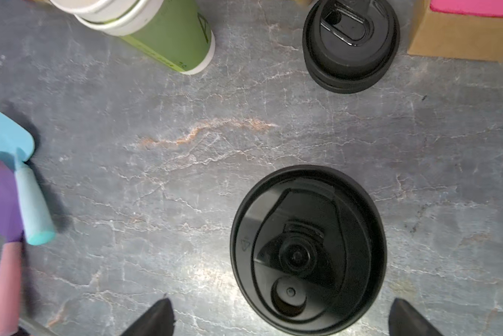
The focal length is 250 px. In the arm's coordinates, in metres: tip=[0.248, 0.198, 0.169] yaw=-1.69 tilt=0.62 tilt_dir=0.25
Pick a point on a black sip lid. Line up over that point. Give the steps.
Black sip lid: pixel (307, 252)
Going straight down, the gripper lands at: (295, 283)
Error right in the image ≈ 0.007 m
Error up in the image ≈ 0.016 m
Image right, in the arm's axes = (cos(yaw), sin(yaw)) = (cos(-1.69), sin(-1.69)) = (-0.119, -0.993)
Image up, in the arm's axes = (-sin(yaw), cos(yaw)) = (0.993, -0.119)
Move = error right × image right + error up × image up = 0.007 × (-0.119, -0.993) + 0.016 × (0.993, -0.119) = (0.015, -0.009) m
Goal = tip + move = (0.248, 0.198) + (0.015, -0.009) = (0.263, 0.189) m
Distance to move = √(0.015² + (-0.009)²) = 0.017 m
Lined up already (within 0.02 m)? 0.017 < 0.02, so yes
